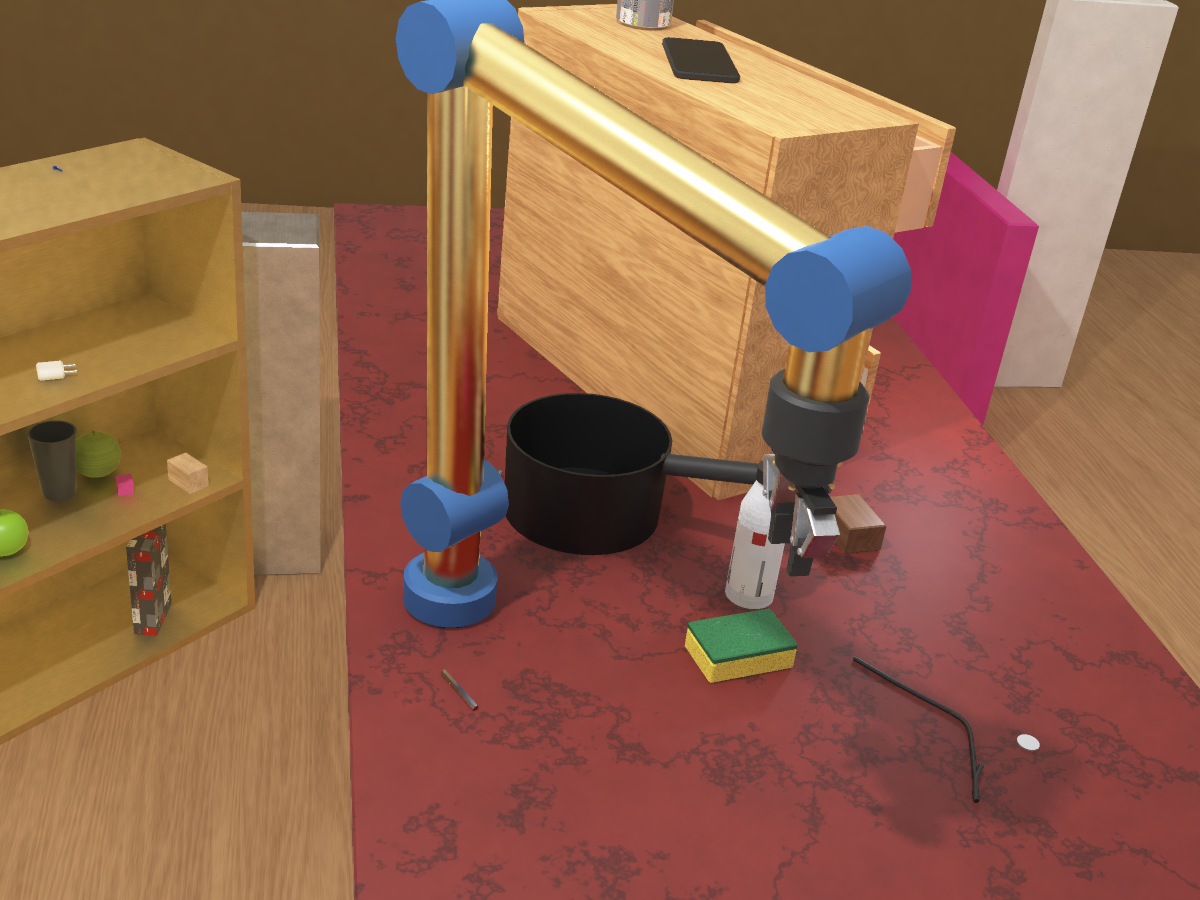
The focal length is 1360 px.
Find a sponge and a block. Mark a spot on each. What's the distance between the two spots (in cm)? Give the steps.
Sponge: pixel (740, 645), depth ≈ 121.8 cm
Block: pixel (857, 525), depth ≈ 140.4 cm
Offset in the image plane ≈ 17.1 cm
Depth offset = 140.4 - 121.8 = 18.6 cm
Straight-line distance = sqrt(offset in the image plane^2 + depth offset^2) = sqrt(17.1^2 + 18.6^2) = 25.3 cm
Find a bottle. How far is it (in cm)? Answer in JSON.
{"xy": [754, 552], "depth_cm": 128.3}
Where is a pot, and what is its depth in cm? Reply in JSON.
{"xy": [595, 449], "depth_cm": 148.9}
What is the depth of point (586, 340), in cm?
163.9
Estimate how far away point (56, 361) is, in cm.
193.4
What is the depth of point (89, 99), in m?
3.768
